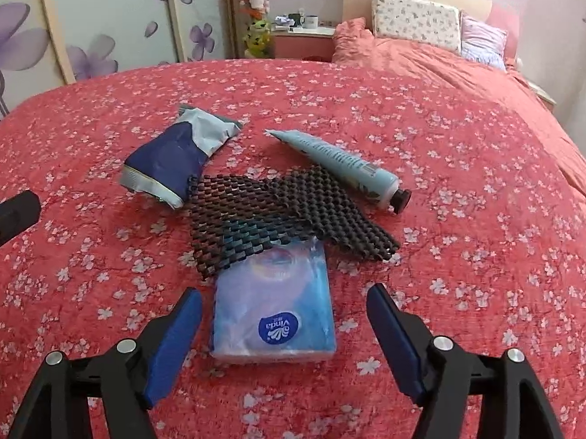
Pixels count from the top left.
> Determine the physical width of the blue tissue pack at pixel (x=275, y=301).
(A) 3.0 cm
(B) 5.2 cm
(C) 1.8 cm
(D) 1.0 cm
(B)
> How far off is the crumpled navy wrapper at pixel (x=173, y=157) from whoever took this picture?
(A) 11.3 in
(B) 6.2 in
(B)
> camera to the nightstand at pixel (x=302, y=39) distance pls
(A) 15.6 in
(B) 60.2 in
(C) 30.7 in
(B)
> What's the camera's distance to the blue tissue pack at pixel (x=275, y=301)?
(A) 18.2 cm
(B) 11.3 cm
(B)
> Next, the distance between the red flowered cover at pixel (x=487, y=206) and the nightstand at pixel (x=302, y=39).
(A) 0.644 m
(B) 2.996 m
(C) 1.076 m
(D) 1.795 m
(D)
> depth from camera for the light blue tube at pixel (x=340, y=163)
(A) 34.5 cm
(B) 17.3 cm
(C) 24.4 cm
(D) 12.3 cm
(B)
